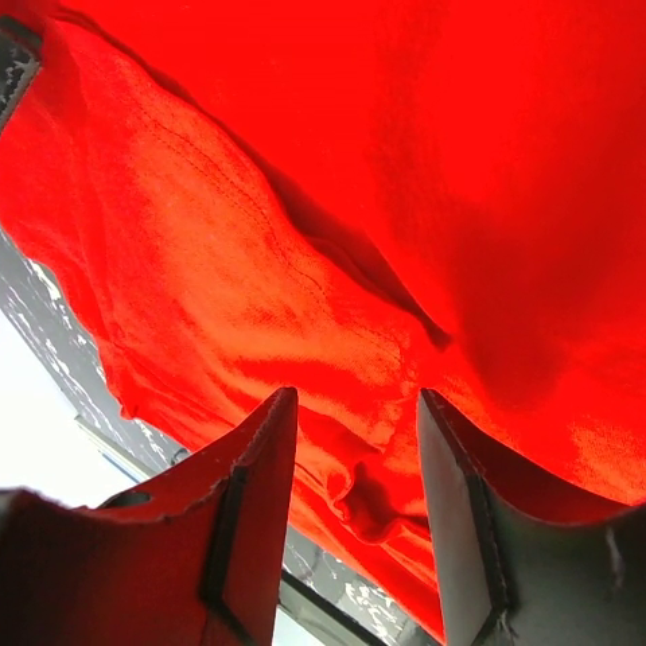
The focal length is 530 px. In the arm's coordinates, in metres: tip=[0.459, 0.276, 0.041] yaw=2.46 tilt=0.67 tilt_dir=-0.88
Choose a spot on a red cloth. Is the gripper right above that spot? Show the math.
Red cloth: at (510, 207)
Going straight down, the gripper lands at: (406, 346)
Gap right in the image ≈ 0.024 m
Gap up in the image ≈ 0.055 m
Image right, in the arm's axes = (cos(yaw), sin(yaw)) = (cos(2.46), sin(2.46)) = (-0.777, 0.630)
Image up, in the arm's axes = (-sin(yaw), cos(yaw)) = (-0.630, -0.777)
Move = gap right × image right + gap up × image up = 0.024 × (-0.777, 0.630) + 0.055 × (-0.630, -0.777) = (-0.053, -0.028) m
New position = tip + move = (0.459, 0.276) + (-0.053, -0.028) = (0.406, 0.248) m
Length of the move = √((-0.053)² + (-0.028)²) = 0.060 m
Lined up (within 0.02 m)? 0.060 ≥ 0.02, so no
